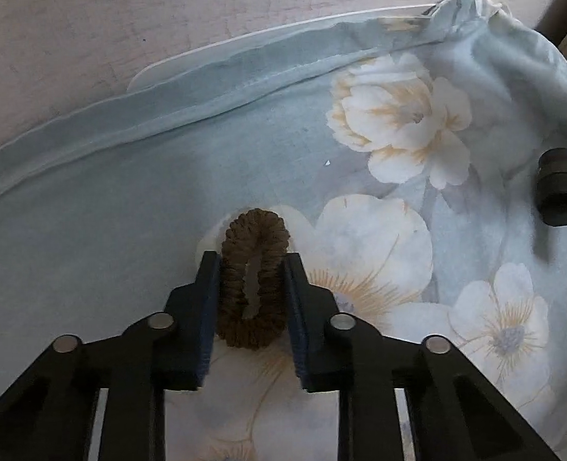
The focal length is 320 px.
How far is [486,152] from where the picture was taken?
18.3 centimetres

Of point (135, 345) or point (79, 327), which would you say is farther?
point (79, 327)

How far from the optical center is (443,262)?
0.160 m

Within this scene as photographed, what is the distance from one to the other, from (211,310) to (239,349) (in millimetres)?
48

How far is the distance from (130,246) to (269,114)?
10.9 centimetres

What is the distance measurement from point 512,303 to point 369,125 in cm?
14.5

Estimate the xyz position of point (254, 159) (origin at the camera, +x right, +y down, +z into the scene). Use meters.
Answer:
(-0.016, -0.039, 0.170)

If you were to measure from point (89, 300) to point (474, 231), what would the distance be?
21.6cm

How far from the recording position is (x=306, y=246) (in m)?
0.157

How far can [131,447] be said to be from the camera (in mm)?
46

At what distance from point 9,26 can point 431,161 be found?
0.252 meters

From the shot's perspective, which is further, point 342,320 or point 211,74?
point 211,74

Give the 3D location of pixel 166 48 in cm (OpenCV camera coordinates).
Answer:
(-6.7, -10.5, 15.3)

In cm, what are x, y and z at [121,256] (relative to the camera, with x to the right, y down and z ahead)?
(-8.1, 1.5, 14.5)

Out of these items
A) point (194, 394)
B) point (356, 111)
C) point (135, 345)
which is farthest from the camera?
point (356, 111)

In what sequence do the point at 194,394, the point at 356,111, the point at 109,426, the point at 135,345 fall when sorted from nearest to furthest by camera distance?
the point at 109,426 < the point at 135,345 < the point at 194,394 < the point at 356,111

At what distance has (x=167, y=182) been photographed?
161 millimetres

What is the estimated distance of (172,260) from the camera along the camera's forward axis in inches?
5.82

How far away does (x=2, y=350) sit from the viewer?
116 mm

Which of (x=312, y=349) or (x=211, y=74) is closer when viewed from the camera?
(x=312, y=349)

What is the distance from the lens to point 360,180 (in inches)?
6.76

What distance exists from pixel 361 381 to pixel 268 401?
8.2 centimetres

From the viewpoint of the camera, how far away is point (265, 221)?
0.451 ft
